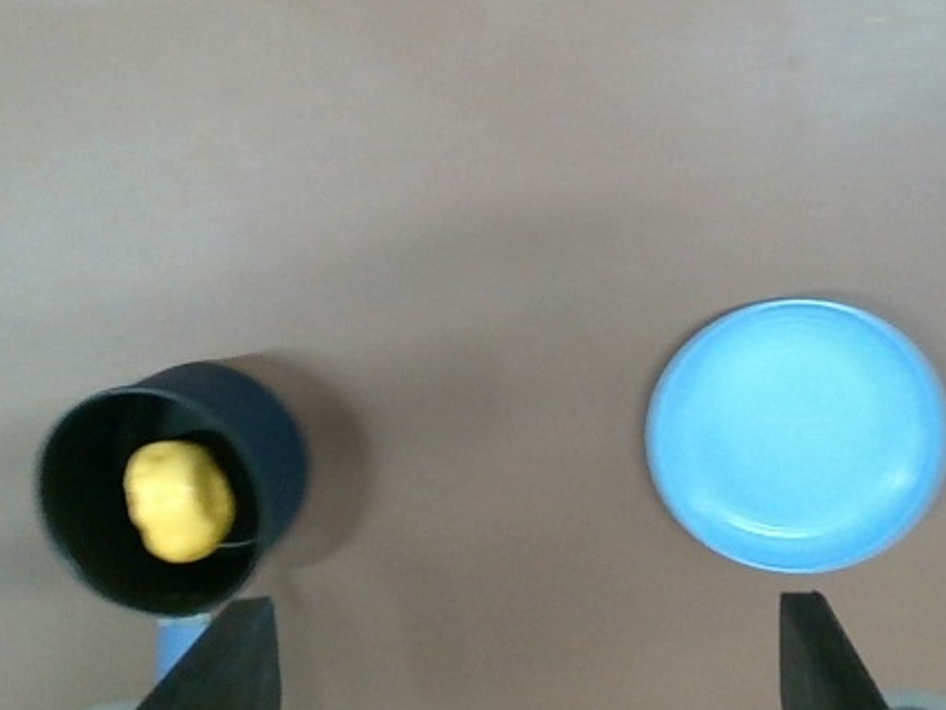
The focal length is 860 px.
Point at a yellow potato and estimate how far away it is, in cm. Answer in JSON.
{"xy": [179, 501], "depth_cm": 60.8}
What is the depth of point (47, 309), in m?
0.666
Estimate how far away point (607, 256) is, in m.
0.605
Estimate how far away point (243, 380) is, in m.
0.642
